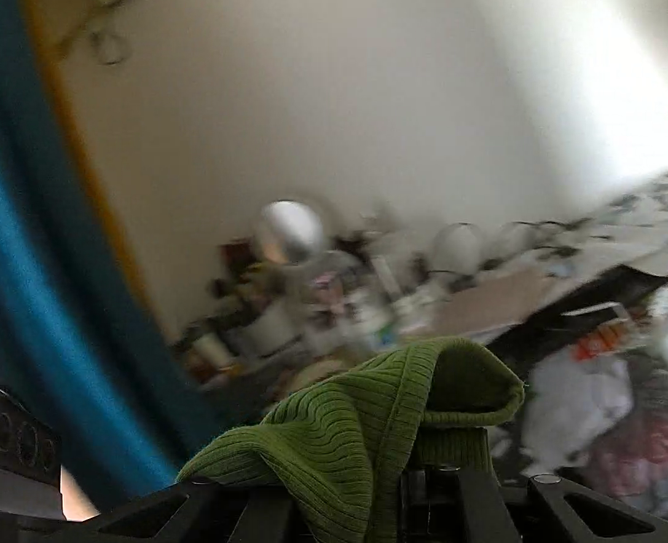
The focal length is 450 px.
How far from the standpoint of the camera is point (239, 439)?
0.085 meters

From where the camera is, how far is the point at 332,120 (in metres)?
1.395

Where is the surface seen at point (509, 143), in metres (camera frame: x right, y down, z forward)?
(0.554, -0.428, 1.370)

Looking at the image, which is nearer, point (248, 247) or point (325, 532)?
point (325, 532)

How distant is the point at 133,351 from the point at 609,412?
1.167m

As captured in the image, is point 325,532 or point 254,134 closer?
point 325,532

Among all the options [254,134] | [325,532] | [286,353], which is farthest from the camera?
[254,134]

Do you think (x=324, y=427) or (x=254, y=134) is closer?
(x=324, y=427)

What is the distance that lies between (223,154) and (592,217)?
1.234 m

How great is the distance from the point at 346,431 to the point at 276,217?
1.270 metres

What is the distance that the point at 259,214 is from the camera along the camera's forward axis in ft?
4.544

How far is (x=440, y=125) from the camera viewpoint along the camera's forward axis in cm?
137.8

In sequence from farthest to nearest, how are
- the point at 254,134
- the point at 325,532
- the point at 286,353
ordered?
the point at 254,134 → the point at 286,353 → the point at 325,532

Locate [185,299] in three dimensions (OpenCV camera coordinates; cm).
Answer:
(-50.2, 8.3, 149.3)

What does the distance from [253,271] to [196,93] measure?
0.651 m

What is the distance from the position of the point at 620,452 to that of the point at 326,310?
94.4 centimetres

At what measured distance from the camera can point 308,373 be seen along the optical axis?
1.086 metres

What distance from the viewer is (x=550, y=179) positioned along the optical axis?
137.4cm

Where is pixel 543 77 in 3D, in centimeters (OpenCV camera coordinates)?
(67.4, -67.4, 132.6)

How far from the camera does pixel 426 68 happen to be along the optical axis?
1353 mm

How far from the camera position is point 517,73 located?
1332 mm

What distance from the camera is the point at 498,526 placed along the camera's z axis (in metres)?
0.064

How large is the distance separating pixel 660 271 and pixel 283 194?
1.087 metres
